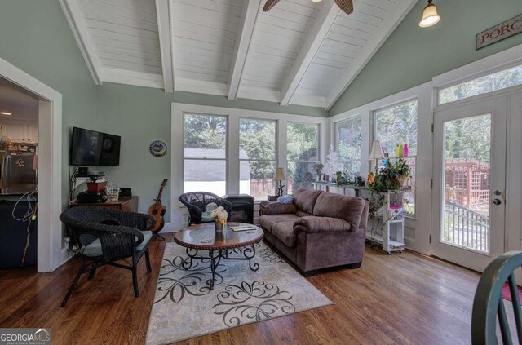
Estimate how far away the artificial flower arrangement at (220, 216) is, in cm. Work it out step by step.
Endpoints: (223, 207), (223, 226)
Actual span ≈ 22.5 cm
Apparent span = 226 − 207 = 19 px
Focal length ≈ 230 px
Distance = focal length × actual span ÷ apparent span = 230 × 22.5 ÷ 19 = 272.4 cm
